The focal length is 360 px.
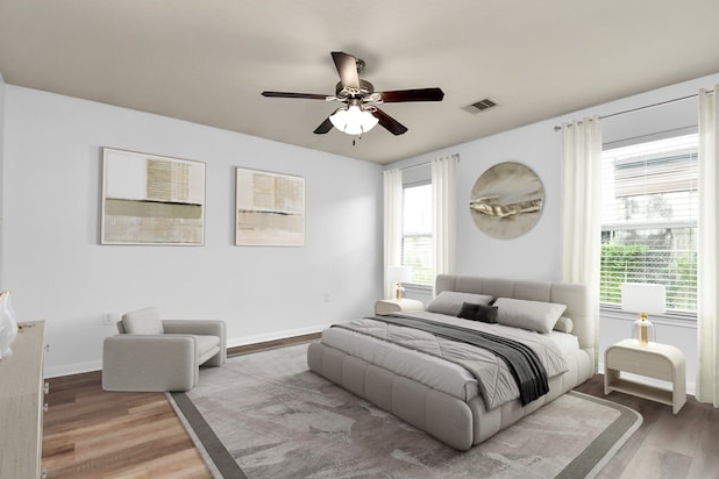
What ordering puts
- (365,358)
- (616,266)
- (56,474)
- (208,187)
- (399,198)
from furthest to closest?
1. (399,198)
2. (208,187)
3. (616,266)
4. (365,358)
5. (56,474)

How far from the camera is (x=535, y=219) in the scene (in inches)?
172

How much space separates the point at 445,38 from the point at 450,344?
233cm

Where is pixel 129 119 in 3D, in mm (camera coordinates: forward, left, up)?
(4058, 2550, 1336)

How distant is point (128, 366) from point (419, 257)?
13.6 ft

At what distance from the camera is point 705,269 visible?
121 inches

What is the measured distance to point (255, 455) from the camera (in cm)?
227

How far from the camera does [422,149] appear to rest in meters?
5.53

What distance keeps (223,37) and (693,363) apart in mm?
4772

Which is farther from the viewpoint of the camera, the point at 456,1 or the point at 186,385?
the point at 186,385

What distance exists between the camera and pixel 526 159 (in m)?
4.50

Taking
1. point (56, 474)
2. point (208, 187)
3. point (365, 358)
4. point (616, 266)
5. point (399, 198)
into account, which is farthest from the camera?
point (399, 198)

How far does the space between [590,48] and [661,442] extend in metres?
2.85

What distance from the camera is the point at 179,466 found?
215 centimetres

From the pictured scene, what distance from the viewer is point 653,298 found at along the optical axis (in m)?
3.01

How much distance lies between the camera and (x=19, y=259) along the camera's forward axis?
3.46 metres

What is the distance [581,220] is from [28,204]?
5.54 m

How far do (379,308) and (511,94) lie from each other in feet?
10.8

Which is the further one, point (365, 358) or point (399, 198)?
point (399, 198)

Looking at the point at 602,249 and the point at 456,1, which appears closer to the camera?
the point at 456,1

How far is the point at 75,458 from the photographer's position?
2.22 metres

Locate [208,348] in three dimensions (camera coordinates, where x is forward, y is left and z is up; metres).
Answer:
(3.63, 1.50, -1.08)

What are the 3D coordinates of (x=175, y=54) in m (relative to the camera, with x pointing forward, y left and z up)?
(2.88, 1.45, 1.46)
